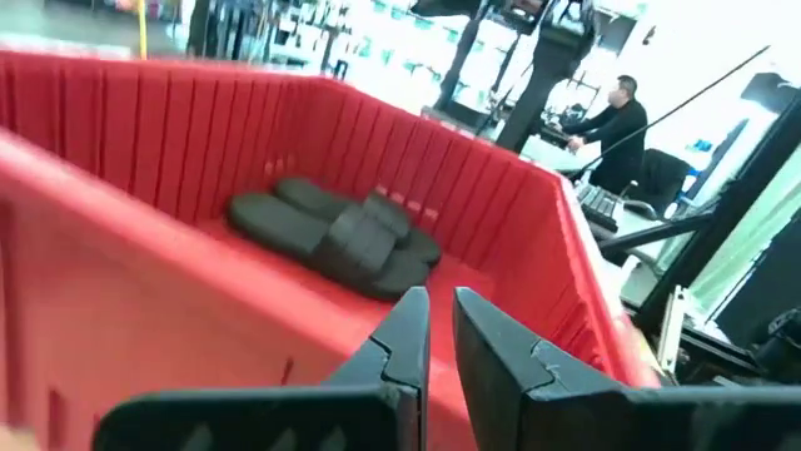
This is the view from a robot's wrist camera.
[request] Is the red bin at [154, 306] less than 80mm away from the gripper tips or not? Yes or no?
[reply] No.
